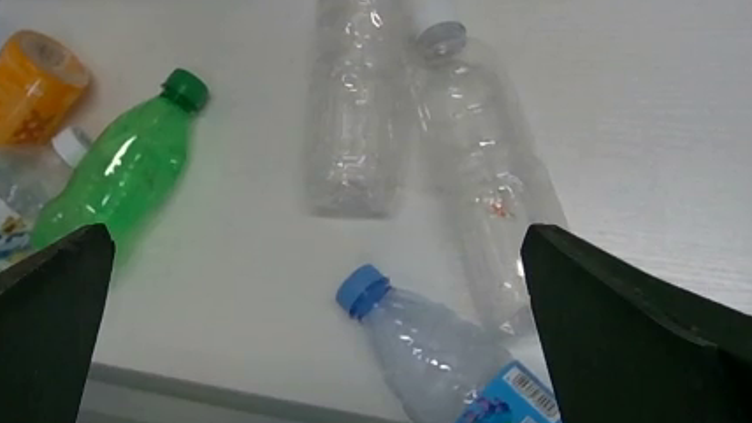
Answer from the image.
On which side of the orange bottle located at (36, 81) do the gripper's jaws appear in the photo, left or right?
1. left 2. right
2. right
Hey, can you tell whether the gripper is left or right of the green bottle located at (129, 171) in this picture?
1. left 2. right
2. right
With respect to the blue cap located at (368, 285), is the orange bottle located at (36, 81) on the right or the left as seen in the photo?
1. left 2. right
1. left
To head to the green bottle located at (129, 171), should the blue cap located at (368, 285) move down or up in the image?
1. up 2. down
1. up
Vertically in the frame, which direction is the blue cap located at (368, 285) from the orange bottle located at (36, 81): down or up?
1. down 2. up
1. down
